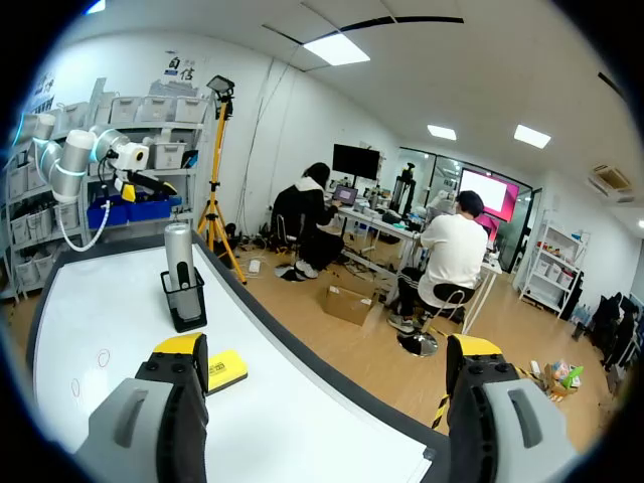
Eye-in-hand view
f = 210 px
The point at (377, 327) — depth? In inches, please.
The depth is 64.9 in.

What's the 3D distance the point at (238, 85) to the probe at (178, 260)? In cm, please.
Roughly 272.6 cm.

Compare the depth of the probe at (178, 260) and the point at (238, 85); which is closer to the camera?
It looks like the probe at (178, 260) is nearer.

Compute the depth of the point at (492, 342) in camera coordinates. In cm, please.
It's roughly 153.2 cm from the lens.

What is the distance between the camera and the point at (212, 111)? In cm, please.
It's about 178.6 cm away.

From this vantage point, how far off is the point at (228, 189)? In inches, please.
It's about 95.4 in away.

